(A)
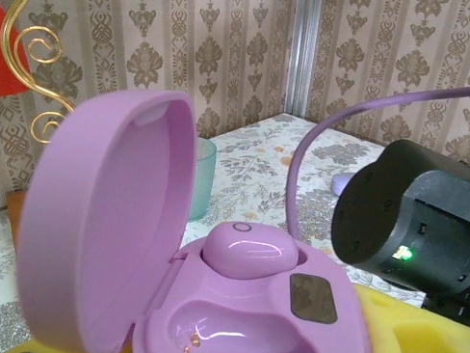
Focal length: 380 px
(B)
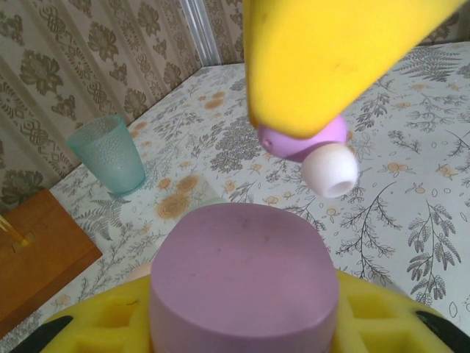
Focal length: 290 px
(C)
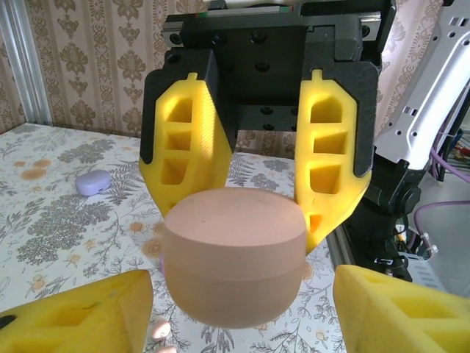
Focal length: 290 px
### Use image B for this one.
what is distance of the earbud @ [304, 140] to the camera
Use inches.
2.5 in

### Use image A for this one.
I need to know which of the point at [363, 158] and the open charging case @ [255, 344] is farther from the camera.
the point at [363, 158]

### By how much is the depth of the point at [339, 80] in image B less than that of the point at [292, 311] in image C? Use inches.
11.5 in

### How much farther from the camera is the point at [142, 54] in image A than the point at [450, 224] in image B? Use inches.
13.8 in

